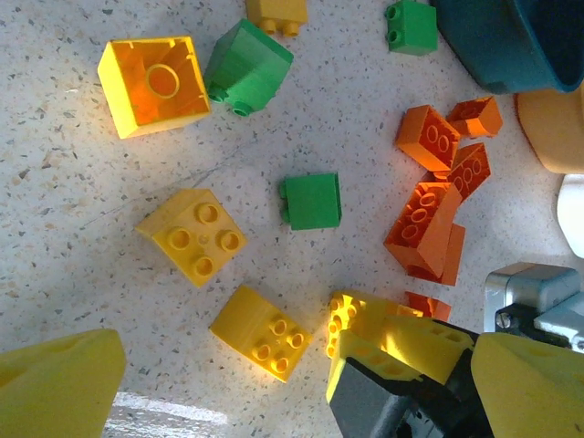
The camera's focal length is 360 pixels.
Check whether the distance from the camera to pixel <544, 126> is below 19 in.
Yes

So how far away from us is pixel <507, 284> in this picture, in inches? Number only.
5.5

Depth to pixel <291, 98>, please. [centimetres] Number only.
21.9

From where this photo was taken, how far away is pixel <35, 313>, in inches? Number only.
6.0

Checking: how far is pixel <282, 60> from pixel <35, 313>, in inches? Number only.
6.4

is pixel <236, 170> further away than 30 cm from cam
No

